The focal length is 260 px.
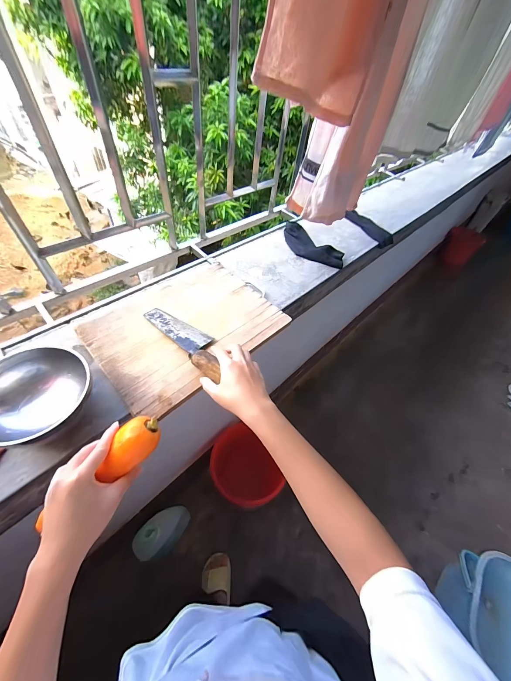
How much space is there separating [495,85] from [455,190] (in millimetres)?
534

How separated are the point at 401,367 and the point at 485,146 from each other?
1.22 m

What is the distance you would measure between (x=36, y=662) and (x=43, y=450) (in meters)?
0.25

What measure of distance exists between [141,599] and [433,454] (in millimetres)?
1538

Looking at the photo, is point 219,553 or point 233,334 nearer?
point 233,334

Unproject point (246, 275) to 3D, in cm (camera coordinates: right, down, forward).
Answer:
(-2.5, -18.0, 71.7)

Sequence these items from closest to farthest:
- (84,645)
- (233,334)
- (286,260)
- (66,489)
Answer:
(66,489), (233,334), (286,260), (84,645)

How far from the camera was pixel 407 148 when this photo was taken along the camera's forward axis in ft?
2.15

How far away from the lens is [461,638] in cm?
20.3

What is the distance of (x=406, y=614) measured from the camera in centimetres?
21.4

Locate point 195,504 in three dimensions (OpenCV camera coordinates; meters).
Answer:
(-0.277, 0.756, 1.201)

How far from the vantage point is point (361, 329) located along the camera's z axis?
1.95 meters

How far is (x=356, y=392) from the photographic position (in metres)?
1.75

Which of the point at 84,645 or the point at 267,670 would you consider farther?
the point at 84,645

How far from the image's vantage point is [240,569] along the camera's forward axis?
1.08 m

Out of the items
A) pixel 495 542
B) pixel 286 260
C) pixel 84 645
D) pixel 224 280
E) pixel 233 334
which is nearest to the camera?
pixel 233 334

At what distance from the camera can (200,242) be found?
31.91 inches

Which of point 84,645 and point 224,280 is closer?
point 224,280

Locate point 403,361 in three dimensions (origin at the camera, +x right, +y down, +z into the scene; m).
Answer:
(0.976, 0.140, 1.720)

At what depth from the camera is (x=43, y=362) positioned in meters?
0.43

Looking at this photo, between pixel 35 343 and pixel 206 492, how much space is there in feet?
3.31

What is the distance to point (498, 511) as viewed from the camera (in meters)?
1.25

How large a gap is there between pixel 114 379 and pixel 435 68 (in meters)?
0.89
